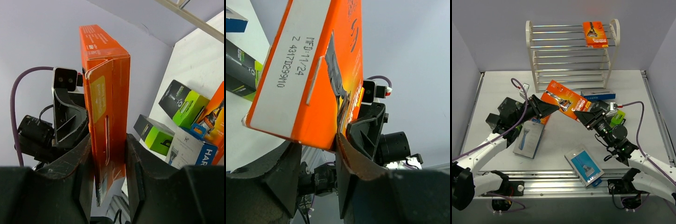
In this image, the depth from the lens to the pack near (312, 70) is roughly 10 centimeters.
